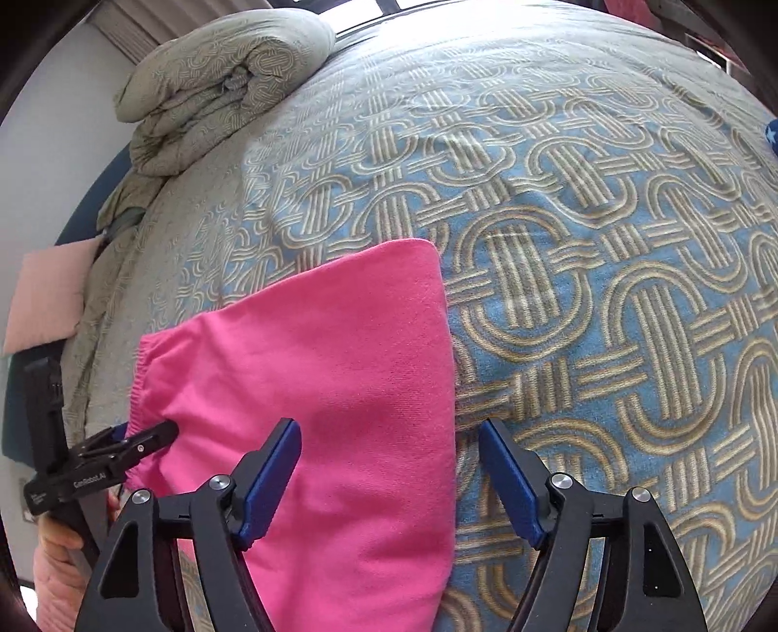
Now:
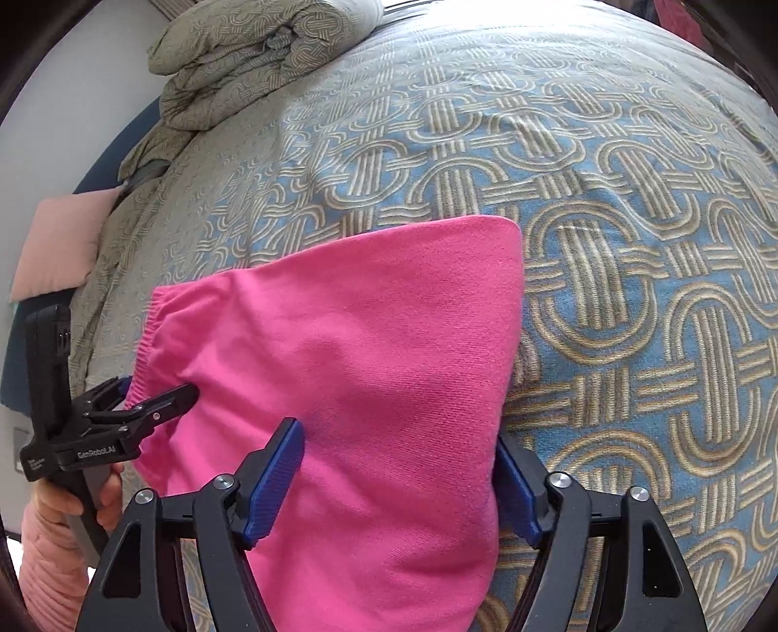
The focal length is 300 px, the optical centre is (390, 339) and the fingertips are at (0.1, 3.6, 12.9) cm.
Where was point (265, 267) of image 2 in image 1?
[230, 308]
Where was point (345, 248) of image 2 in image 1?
[294, 285]
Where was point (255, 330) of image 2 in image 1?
[227, 367]
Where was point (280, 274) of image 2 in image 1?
[243, 314]
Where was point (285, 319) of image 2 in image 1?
[253, 354]
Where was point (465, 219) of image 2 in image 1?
[387, 247]
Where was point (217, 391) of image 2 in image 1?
[198, 424]
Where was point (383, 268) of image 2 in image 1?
[326, 300]
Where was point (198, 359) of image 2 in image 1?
[180, 397]
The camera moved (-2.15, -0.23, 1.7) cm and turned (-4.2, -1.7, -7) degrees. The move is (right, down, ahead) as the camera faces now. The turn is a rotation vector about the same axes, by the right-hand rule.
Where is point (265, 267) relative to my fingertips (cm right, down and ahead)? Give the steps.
In image 1: (230, 308)
Lens distortion: too large to triangulate
Depth by eye ≈ 16.0 cm
Right of the camera ≈ -7.3 cm
Down from the camera ≈ -4.2 cm
From the fingertips = (right, down, depth) - fingertips = (-7.3, -4.2, 16.0) - (0.1, 3.6, 12.9) = (-7.4, -7.8, 3.1) cm
Would closing now pinch that exact spot? no
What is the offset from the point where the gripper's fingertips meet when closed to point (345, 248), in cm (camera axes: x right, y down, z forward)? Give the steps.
In image 1: (294, 285)
Lens distortion: too large to triangulate
Depth by eye ≈ 13.4 cm
Right of the camera ≈ -2.1 cm
Down from the camera ≈ -4.2 cm
From the fingertips = (right, down, depth) - fingertips = (-2.1, -4.2, 13.4) - (0.1, 3.6, 12.9) = (-2.2, -7.8, 0.5) cm
Would closing now pinch that exact spot? no
